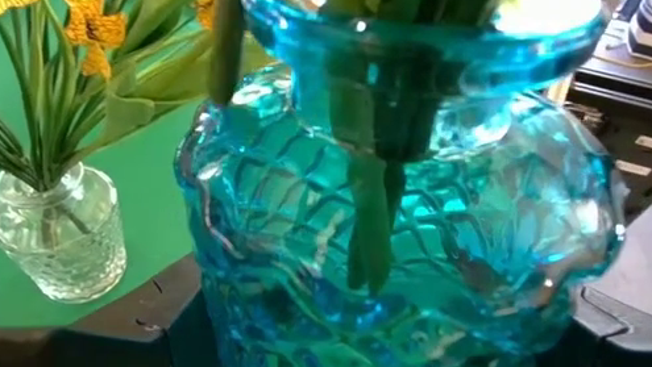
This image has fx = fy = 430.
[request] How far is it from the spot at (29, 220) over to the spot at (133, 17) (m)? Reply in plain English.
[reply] The distance from the spot at (29, 220) to the spot at (133, 17) is 0.142 meters.
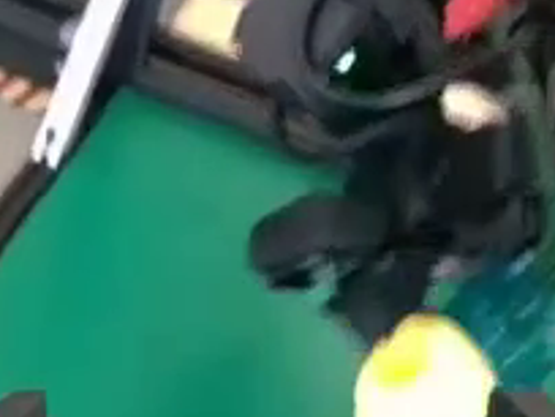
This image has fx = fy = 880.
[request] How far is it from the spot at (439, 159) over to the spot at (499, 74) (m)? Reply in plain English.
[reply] The distance from the spot at (439, 159) to the spot at (499, 74) is 0.044 meters.
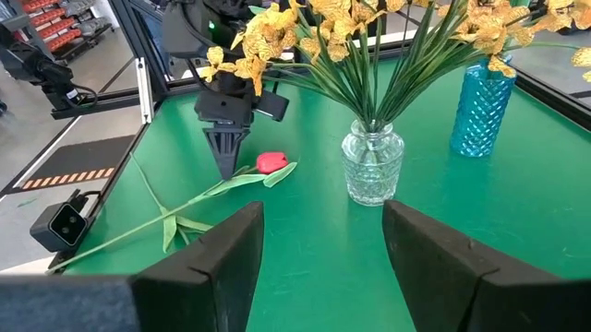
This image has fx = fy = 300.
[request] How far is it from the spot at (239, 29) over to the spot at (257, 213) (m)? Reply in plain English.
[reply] The distance from the spot at (239, 29) to the spot at (257, 213) is 0.354 meters.
